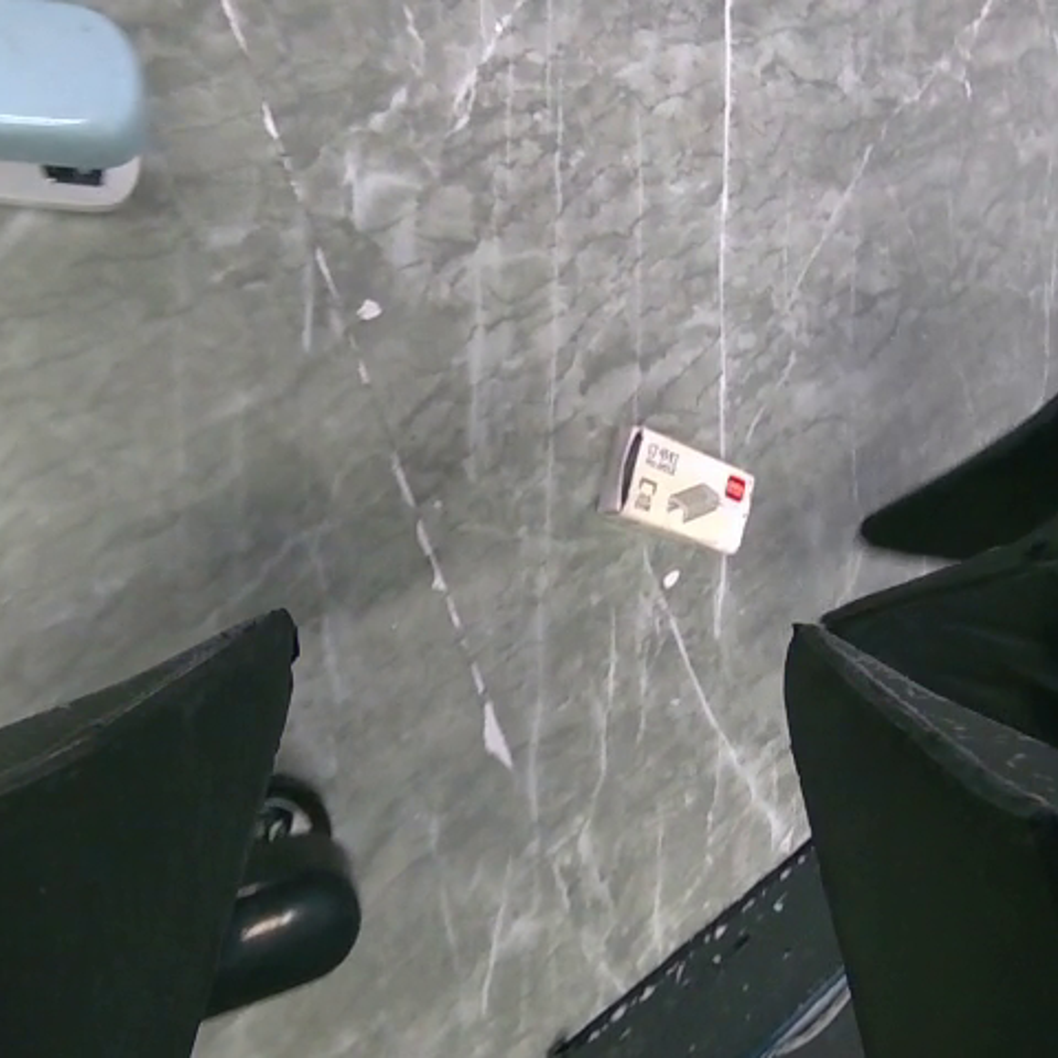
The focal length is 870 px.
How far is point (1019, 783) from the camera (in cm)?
7.9
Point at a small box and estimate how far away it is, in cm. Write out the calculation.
Position in the image: (664, 486)
Edges: (665, 534), (693, 448)
Apparent size = √((693 − 665)² + (534 − 448)²) = 90 px
True size ≈ 3.2 cm
Distance from the camera = focal length × true size ÷ apparent size = 870 × 3.2 ÷ 90 = 30.9 cm
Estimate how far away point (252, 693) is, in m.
0.13
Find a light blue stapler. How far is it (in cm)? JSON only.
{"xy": [3, 100], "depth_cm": 16.6}
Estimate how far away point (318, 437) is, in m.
0.25
